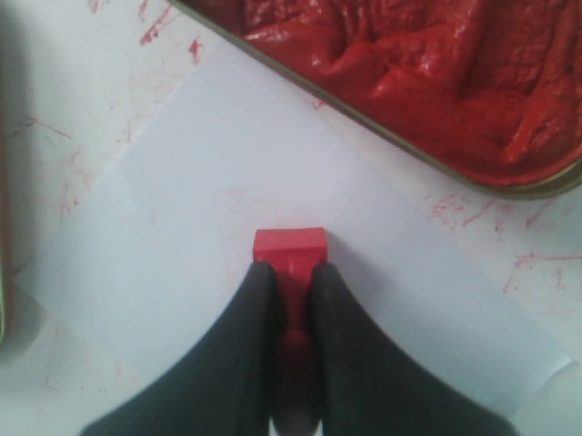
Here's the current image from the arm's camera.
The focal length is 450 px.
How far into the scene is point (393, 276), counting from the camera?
around 131 millimetres
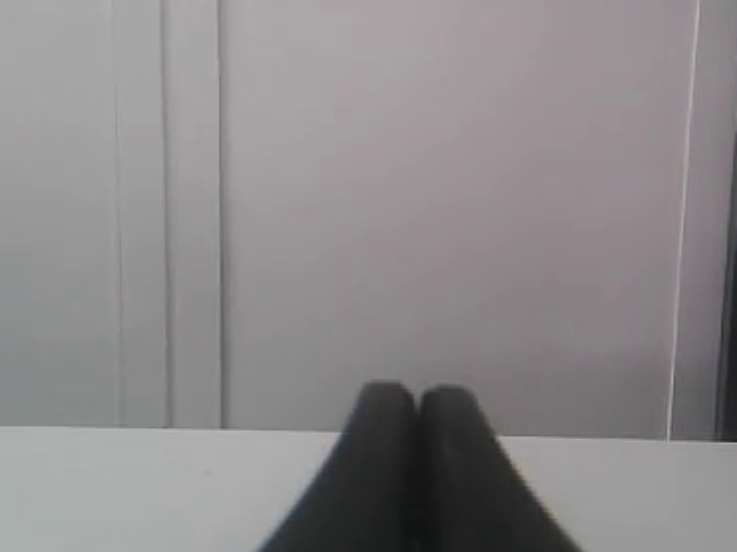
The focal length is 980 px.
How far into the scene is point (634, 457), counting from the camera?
around 719 millimetres
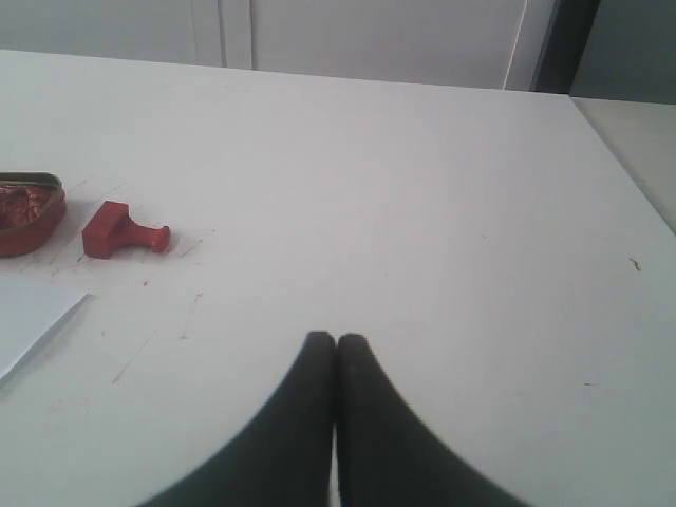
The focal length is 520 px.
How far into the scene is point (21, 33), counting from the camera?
around 794 millimetres
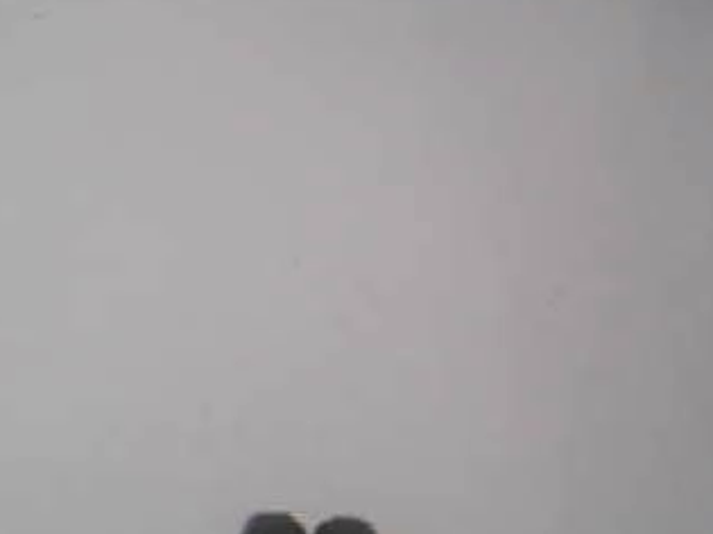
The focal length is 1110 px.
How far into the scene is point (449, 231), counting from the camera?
around 458 millimetres
